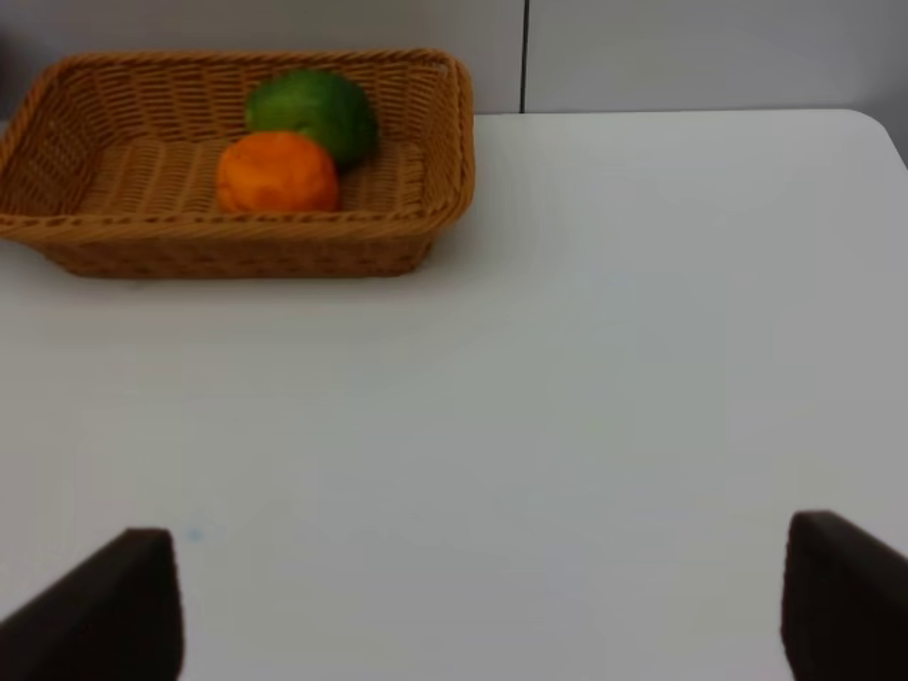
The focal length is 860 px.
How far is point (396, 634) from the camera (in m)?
0.398
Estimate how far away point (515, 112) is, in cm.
69.4
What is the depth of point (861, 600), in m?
0.102
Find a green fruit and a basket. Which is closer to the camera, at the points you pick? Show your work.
Green fruit: pixel (319, 105), depth ≈ 58.3 cm
Basket: pixel (115, 141), depth ≈ 65.9 cm
Comparison: 58.3 < 65.9
Closer: green fruit
